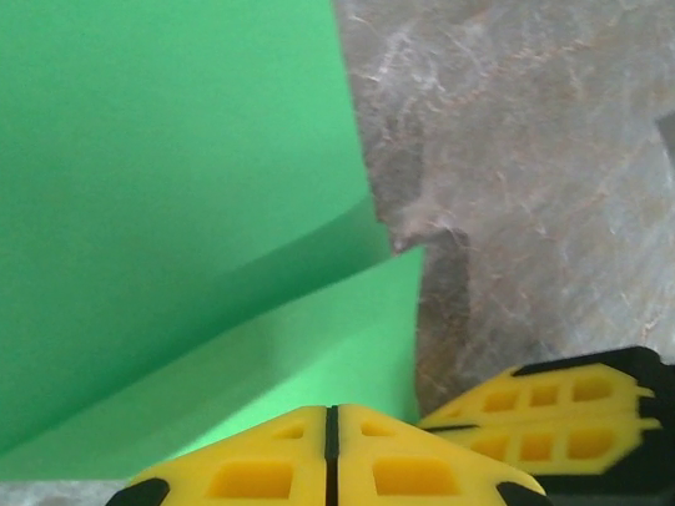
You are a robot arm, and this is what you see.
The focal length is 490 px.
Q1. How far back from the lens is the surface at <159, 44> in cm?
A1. 8.5 cm

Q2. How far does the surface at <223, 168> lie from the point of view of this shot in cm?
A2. 9.7 cm

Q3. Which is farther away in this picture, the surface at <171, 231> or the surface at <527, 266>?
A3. The surface at <527, 266>

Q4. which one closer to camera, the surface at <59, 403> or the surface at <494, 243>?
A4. The surface at <59, 403>

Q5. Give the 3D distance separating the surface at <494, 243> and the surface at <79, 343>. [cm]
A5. 11.6 cm

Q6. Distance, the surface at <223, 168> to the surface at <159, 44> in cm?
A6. 2.5 cm

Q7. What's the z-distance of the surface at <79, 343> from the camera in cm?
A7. 8.8 cm

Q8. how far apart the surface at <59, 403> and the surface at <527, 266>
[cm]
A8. 13.9 cm

